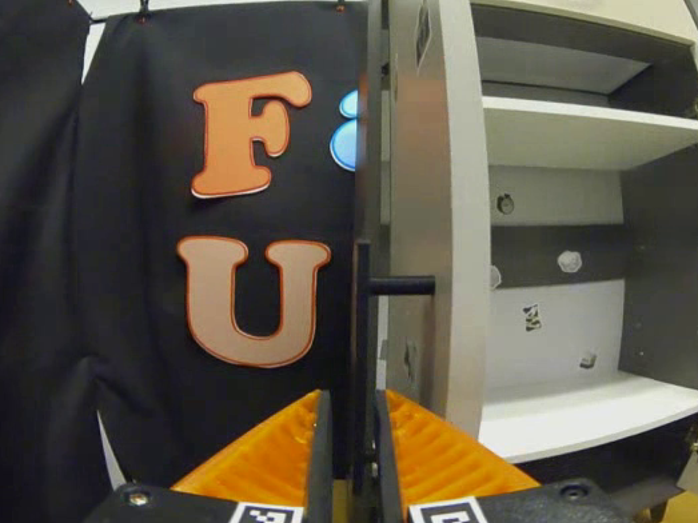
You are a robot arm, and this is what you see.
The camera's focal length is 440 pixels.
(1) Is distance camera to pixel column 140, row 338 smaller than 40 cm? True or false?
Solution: false
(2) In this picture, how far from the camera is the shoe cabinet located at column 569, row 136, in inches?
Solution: 19.4 in
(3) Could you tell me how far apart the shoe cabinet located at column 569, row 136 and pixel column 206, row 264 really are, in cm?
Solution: 76.6 cm
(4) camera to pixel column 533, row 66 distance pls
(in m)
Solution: 0.588 m
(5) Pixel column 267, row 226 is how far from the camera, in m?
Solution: 0.916 m
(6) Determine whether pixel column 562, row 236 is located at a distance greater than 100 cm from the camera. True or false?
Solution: false
